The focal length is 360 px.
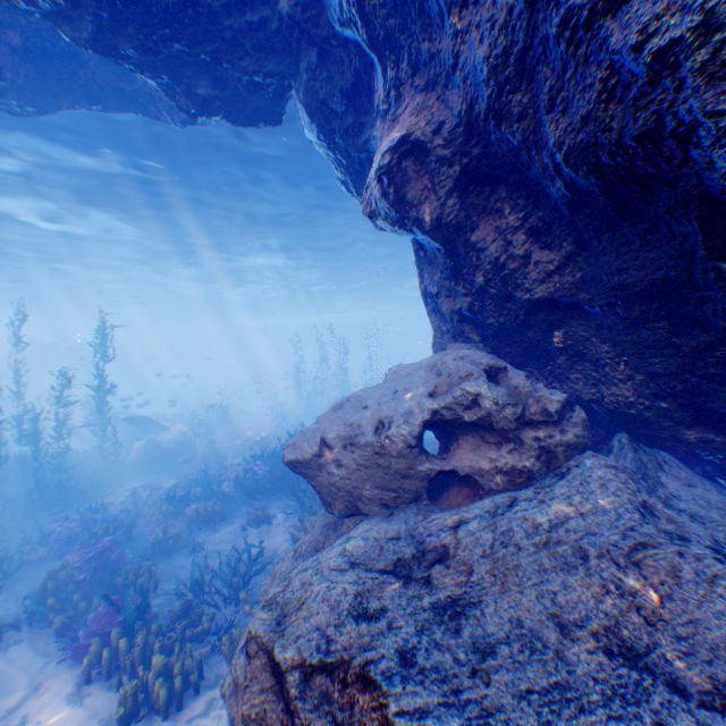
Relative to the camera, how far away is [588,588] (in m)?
2.90

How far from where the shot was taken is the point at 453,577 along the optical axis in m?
3.25

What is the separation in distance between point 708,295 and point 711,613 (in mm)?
2284

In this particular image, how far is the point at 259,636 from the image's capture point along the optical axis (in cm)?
309

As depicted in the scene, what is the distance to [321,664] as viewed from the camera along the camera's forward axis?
2693 mm

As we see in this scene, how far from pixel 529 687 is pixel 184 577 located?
9.69 meters

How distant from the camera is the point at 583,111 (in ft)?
7.48

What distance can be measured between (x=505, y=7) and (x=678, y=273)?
2.35 m

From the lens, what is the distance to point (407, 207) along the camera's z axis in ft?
14.9

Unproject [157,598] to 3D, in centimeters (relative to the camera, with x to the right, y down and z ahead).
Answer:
(-491, 561, 866)

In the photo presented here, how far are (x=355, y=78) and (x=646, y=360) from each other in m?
5.21

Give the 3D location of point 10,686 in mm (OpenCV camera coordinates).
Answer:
(-6193, 5695, 6383)

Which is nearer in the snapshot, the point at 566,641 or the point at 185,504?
the point at 566,641

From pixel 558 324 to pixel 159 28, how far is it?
253 inches

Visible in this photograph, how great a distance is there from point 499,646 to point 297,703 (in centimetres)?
154

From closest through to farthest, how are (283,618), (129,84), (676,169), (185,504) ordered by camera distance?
(676,169)
(283,618)
(129,84)
(185,504)

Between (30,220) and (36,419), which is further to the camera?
(30,220)

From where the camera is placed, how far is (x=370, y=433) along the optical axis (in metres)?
4.93

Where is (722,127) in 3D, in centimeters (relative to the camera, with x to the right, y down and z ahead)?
(179, -117, 181)

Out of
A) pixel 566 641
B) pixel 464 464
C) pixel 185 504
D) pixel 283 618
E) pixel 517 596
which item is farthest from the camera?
pixel 185 504

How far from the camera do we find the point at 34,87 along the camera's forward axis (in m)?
7.49

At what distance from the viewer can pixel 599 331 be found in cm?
403

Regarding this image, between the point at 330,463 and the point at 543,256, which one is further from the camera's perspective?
the point at 330,463
